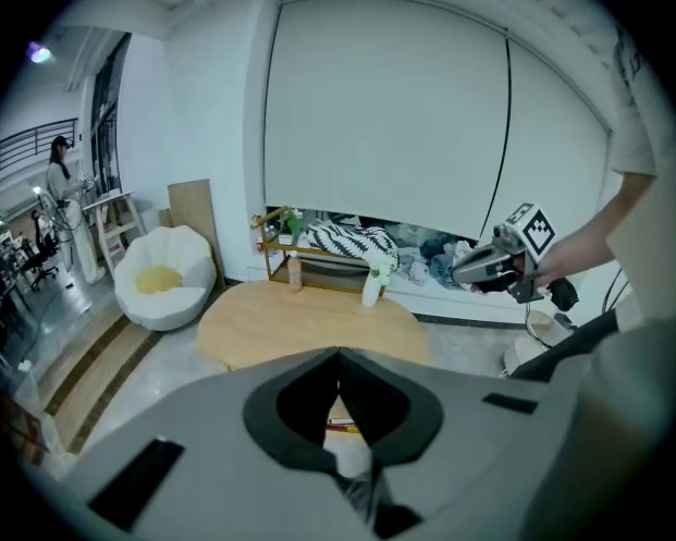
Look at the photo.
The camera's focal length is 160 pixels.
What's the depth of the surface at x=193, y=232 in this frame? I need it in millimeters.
1149 millimeters

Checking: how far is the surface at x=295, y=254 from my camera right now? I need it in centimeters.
75.6 centimeters

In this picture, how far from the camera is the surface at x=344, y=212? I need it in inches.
46.5 inches

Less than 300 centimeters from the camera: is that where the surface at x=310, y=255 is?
Yes

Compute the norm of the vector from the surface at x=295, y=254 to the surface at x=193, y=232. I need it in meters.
1.161 meters

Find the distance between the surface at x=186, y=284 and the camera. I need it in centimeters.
103.9 centimeters

